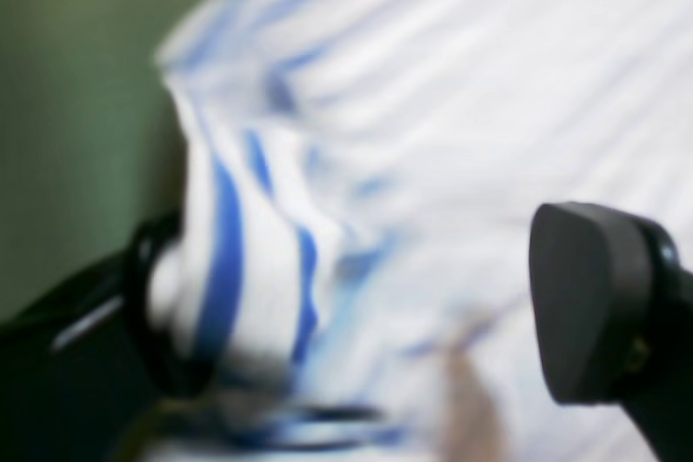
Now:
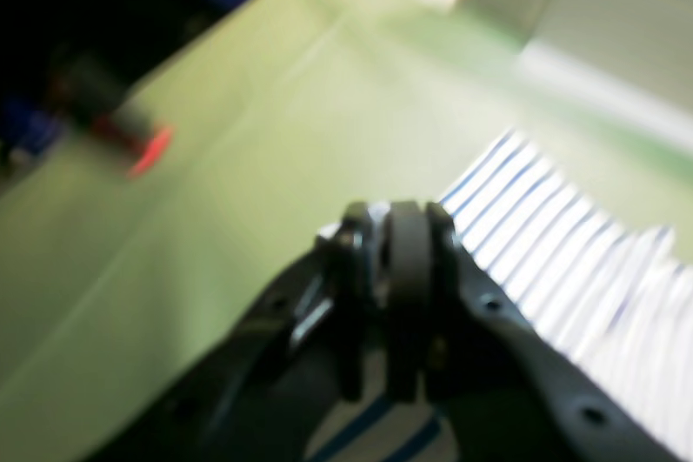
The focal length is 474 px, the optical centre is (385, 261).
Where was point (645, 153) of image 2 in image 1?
out of view
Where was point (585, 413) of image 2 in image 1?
on the gripper
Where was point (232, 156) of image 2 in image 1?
out of view
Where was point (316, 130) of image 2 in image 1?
out of view
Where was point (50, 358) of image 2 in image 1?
out of view
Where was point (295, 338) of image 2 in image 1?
on the gripper
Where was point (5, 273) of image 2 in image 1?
out of view
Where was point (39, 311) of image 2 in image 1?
out of view
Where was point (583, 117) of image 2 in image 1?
out of view
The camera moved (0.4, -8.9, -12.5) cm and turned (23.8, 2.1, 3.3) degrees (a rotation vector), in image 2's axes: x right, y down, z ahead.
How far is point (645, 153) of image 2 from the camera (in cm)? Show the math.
Same point in image 1: out of view, so can't triangulate
Estimated depth ≈ 53.0 cm
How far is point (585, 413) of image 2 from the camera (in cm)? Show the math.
Same point in image 1: it moves with the camera, so can't triangulate
Estimated depth ≈ 6.3 cm
